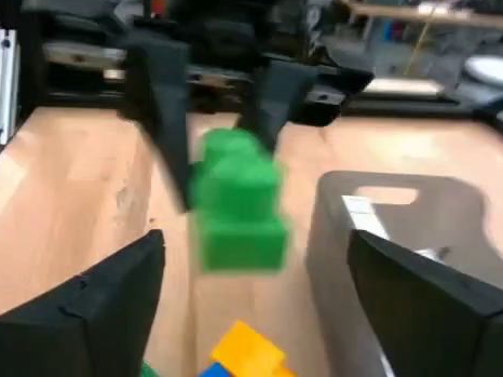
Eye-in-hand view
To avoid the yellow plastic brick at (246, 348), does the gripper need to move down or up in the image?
Up
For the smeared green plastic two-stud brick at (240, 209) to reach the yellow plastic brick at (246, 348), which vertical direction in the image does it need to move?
Down
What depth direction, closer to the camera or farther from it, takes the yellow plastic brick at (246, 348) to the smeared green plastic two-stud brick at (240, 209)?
Closer
